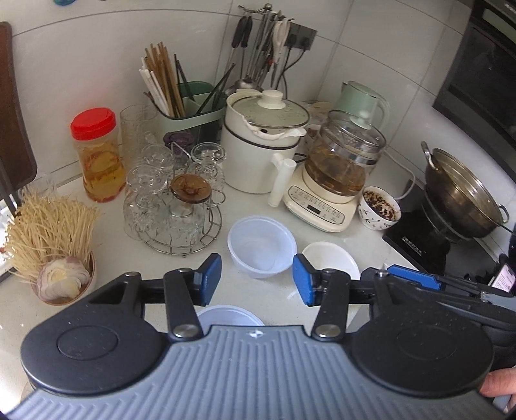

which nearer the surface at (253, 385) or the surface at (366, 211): surface at (253, 385)
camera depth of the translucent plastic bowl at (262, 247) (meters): 0.458
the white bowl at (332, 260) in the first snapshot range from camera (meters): 0.445
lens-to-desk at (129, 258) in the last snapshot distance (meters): 0.366
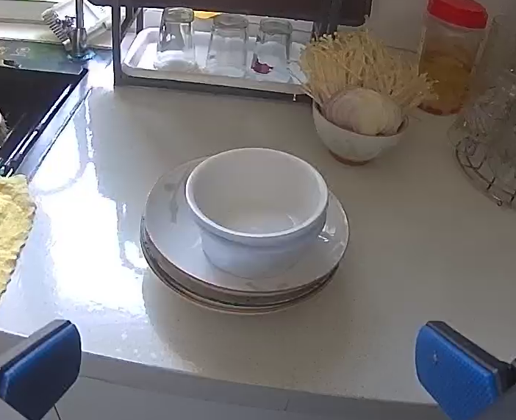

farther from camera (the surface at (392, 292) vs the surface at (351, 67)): surface at (351, 67)
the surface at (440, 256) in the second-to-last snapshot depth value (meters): 0.548
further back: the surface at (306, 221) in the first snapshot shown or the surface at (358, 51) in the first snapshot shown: surface at (358, 51) in the first snapshot shown
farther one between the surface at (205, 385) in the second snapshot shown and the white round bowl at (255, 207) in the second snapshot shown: white round bowl at (255, 207) in the second snapshot shown
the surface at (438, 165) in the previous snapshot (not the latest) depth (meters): 0.538
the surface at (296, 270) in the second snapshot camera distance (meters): 0.453
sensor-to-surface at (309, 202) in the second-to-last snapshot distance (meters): 0.530
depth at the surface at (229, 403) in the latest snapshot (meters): 0.456
